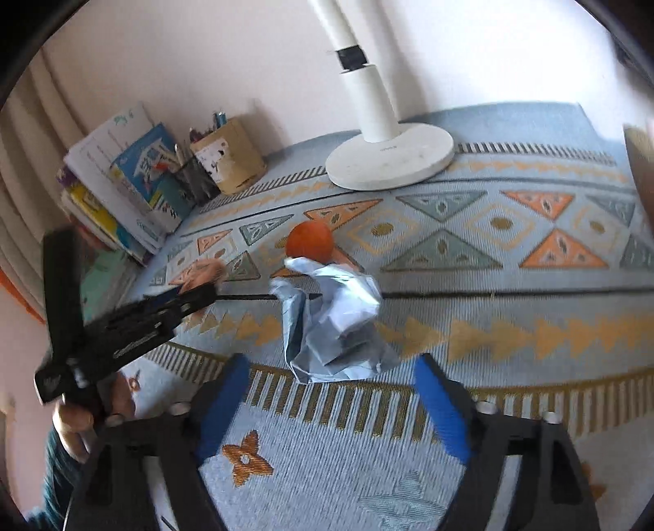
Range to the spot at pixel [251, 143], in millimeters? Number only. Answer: 386
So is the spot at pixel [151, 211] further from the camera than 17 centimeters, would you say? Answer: yes
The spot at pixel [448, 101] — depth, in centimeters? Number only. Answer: 25.2
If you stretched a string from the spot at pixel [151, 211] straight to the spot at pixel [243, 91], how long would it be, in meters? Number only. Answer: 0.285
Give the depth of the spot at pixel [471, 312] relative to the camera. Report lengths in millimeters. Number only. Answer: 131
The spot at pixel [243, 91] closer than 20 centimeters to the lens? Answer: no
